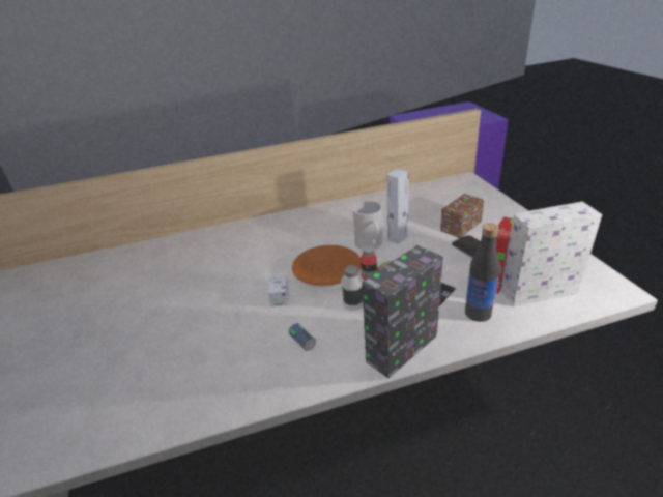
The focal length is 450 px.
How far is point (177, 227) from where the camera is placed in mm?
1408

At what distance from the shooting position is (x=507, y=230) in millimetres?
1000

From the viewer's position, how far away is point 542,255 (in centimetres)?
95.2

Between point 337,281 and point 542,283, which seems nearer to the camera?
point 542,283

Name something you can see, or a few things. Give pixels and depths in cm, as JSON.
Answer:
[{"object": "mug", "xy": [368, 224], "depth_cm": 121.1}, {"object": "battery", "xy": [301, 337], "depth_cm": 95.1}, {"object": "bottle", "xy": [483, 276], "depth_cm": 92.2}]

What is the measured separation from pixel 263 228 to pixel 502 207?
0.754 m

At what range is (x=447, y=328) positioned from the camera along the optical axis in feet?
3.221

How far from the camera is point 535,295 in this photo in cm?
101.6

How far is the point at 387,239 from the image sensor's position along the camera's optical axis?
1290 millimetres

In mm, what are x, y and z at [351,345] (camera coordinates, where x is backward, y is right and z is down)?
(-963, 44, 209)

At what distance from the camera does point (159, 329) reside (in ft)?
3.448

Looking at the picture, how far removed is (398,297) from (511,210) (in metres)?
0.762

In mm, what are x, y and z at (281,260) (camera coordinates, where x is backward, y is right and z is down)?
(-1250, -141, 33)

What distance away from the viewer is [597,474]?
4.697 ft

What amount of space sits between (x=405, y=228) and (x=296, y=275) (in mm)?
348

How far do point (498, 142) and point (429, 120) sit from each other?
0.787 m

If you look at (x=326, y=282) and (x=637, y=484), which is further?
(x=637, y=484)

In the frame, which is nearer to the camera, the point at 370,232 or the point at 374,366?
the point at 374,366
